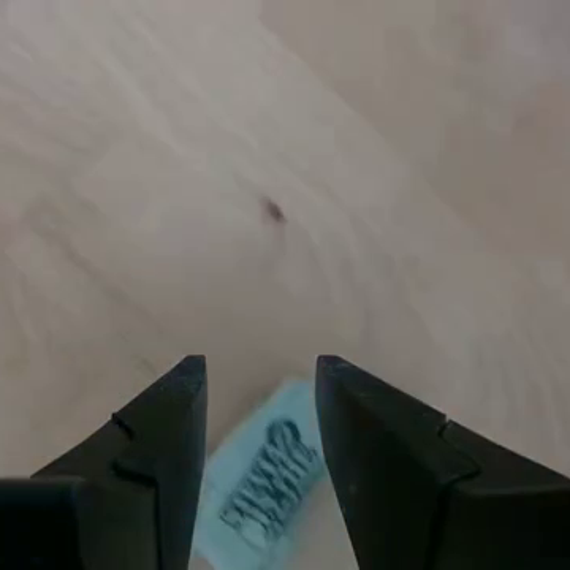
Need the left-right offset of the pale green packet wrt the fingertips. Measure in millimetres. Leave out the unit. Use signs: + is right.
4
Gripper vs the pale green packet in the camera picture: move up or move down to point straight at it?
down
